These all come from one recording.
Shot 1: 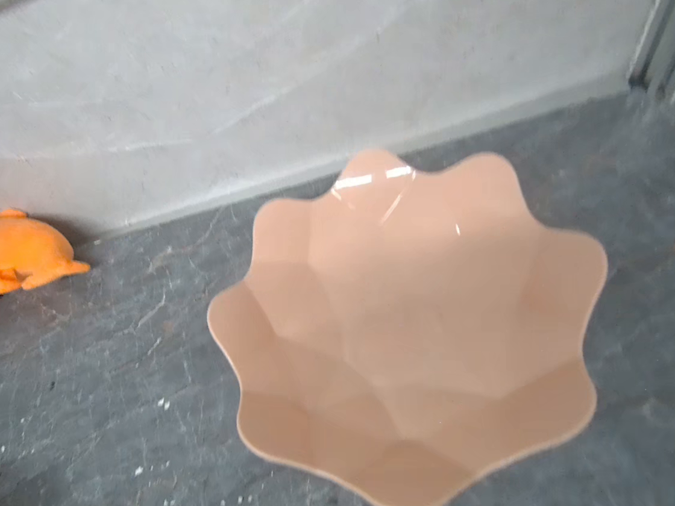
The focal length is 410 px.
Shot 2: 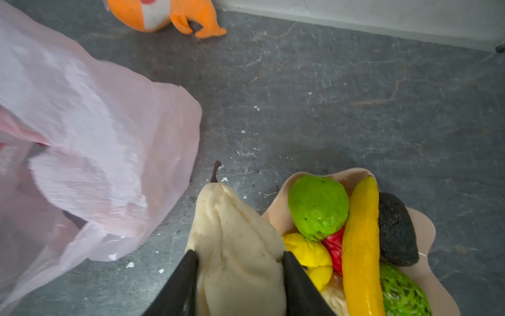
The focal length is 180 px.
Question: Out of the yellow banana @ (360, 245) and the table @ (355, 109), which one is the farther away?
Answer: The table.

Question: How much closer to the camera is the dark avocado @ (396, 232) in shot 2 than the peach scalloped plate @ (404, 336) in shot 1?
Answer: 11.7 cm.

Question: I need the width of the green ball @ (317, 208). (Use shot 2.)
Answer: About 7.1 cm.

